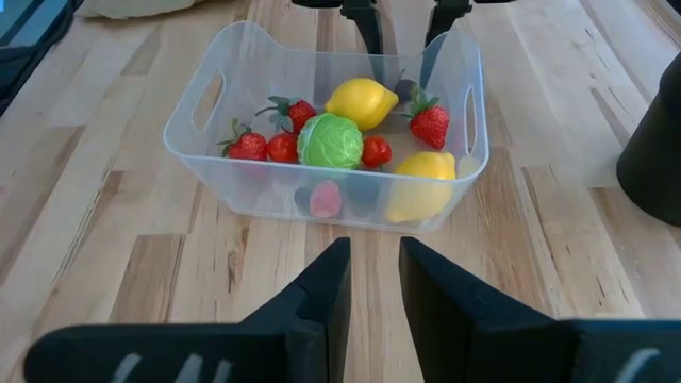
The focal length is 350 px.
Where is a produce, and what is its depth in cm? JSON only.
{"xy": [363, 101], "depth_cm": 28.3}
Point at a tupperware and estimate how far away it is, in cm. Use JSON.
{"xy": [261, 69], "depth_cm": 32.3}
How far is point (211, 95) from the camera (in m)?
0.348
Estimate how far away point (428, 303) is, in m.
0.079
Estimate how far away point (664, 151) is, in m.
0.230
